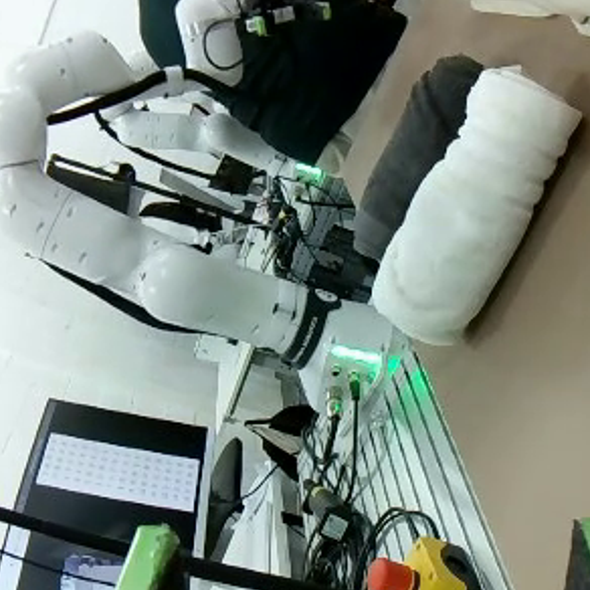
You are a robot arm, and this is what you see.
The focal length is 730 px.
Would you say the white roll seen at 453,247 is wider than 4 centimeters?
yes
Judging by the image, which way, down or up, should the grey towel seen at 425,132 go to reach the white roll seen at 453,247?
down
what sideways direction should the grey towel seen at 425,132 move in to be centred in the image horizontally?
left
If the camera stays put, does the white roll seen at 453,247 need to go right or left to end up horizontally centred?
left
